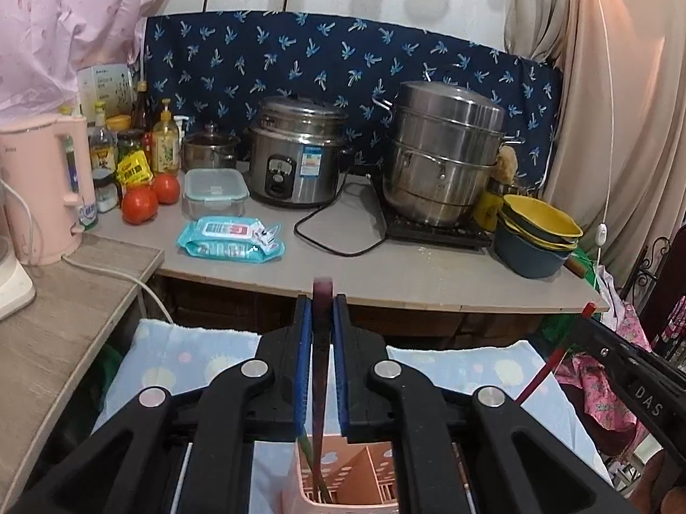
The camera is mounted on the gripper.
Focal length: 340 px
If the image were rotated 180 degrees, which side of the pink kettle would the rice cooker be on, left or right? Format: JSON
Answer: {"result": "left"}
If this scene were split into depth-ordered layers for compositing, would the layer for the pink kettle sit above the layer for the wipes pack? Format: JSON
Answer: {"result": "yes"}
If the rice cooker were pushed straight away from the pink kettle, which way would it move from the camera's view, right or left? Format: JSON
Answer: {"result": "right"}
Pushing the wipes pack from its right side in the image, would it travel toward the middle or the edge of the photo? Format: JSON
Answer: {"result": "the edge"}
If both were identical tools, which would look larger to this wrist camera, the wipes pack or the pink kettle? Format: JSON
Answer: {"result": "the pink kettle"}
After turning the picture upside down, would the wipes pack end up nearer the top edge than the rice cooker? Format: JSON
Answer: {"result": "yes"}
